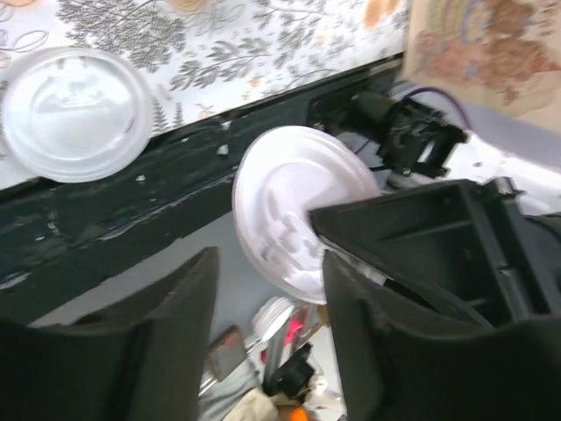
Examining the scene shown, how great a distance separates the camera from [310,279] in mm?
168

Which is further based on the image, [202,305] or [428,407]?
[202,305]

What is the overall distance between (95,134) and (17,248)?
0.346 ft

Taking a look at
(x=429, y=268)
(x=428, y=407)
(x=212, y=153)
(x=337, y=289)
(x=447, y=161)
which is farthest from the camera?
(x=447, y=161)

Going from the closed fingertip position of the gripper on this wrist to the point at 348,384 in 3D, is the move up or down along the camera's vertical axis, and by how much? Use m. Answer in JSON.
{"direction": "down", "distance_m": 0.029}

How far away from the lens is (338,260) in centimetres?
12.2

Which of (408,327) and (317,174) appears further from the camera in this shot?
(317,174)

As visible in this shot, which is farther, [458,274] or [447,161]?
[447,161]

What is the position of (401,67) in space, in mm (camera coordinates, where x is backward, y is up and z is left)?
(-538, 231, -202)

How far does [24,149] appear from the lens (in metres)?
0.220

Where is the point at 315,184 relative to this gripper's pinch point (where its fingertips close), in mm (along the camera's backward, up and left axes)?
(-39, 34, -24)

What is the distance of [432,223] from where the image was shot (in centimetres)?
18.4

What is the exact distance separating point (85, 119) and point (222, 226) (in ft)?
0.712

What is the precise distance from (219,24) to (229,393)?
0.800 m

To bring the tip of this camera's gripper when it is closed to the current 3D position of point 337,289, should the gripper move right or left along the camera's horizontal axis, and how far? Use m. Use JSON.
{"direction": "right", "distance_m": 0.022}

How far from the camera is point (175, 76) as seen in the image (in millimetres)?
271

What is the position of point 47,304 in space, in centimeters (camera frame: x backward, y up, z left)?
(-30.0, -8.0, 19.9)

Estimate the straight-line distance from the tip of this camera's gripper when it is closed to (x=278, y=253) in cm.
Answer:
1.7

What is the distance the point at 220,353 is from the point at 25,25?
1.767 feet

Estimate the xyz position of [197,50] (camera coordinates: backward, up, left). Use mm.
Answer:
(-272, 130, 60)

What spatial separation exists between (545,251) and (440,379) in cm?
18.0

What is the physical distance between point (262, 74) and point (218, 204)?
149 mm

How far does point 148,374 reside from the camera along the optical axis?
0.065m

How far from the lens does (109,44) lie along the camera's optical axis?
22.3 centimetres

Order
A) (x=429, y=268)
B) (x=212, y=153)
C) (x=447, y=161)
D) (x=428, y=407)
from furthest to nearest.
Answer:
(x=447, y=161) → (x=212, y=153) → (x=429, y=268) → (x=428, y=407)

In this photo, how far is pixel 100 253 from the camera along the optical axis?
12.26 inches

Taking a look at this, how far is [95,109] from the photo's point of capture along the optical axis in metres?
0.240
